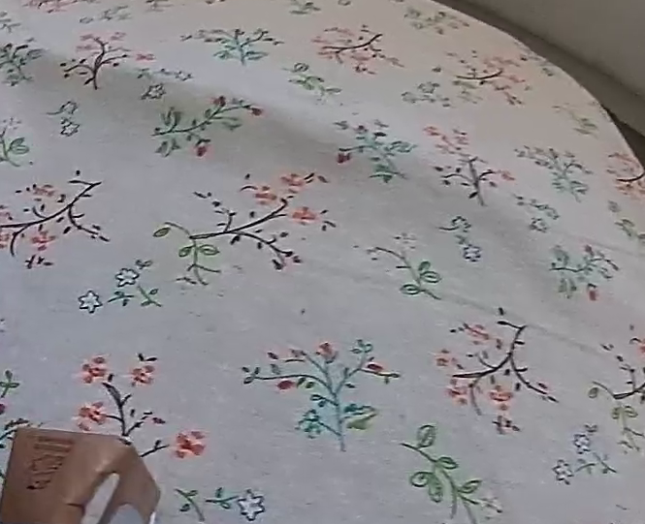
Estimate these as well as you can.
> What's the z-distance of point x=319, y=76 from the camera?
(A) 17.3 cm (B) 33.0 cm
(B) 33.0 cm
> More than 10 cm between the camera and point x=370, y=95?
(A) Yes (B) No
(A) Yes
> I need the actual distance from point x=370, y=95 to point x=101, y=197, not the on-screen one.
(A) 9.4 cm (B) 16.0 cm
(B) 16.0 cm
> How far from the camera would you say point x=101, y=197 is?
(A) 25.4 cm (B) 16.6 cm
(A) 25.4 cm
> How much further from the camera does point x=403, y=29 appear to be than point x=622, y=260?
(A) 2.3 cm (B) 4.4 cm (C) 1.2 cm (D) 8.3 cm
(D) 8.3 cm
